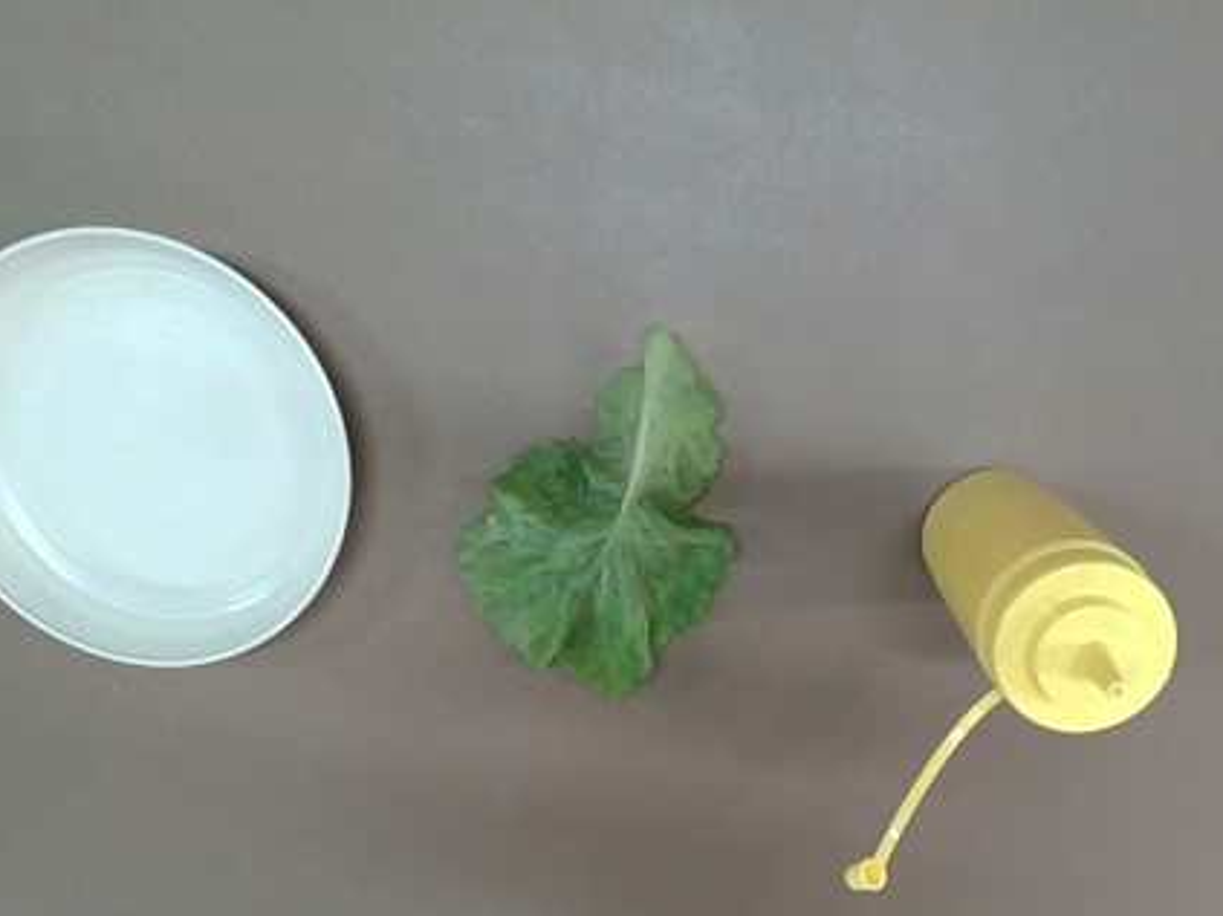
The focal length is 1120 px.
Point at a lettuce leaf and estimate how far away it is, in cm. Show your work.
Location: (605, 536)
Edges: (508, 642), (722, 427)
Size in pixels = √((722 − 508)² + (642 − 427)²) = 303 px
Real size ≈ 14.6 cm
Distance = focal length × real size / size in pixels = 1120 × 14.6 / 303 = 54.0 cm
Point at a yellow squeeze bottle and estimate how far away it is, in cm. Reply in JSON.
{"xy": [1048, 599], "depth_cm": 37.0}
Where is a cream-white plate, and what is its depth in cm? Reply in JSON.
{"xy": [128, 446], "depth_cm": 52.1}
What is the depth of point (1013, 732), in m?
0.56
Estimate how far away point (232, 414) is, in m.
0.52
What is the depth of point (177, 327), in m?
0.50
